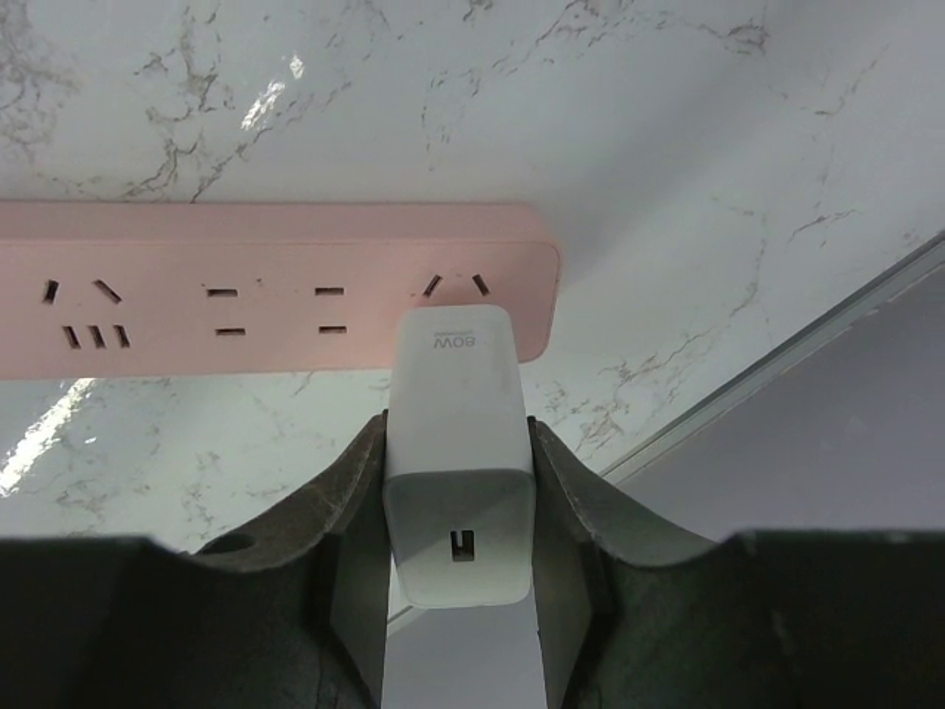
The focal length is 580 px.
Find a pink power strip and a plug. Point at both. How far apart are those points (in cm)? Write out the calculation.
Pink power strip: pixel (115, 288), depth ~ 14.7 cm
Plug: pixel (458, 468), depth ~ 11.4 cm
Gap across the image ~ 9.7 cm
Depth gap = 14.7 - 11.4 = 3.3 cm
Total distance = sqrt(gap across the image**2 + depth gap**2) = sqrt(9.7**2 + 3.3**2) = 10.2 cm
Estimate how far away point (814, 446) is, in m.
0.273
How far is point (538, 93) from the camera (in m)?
0.159
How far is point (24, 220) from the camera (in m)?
0.146
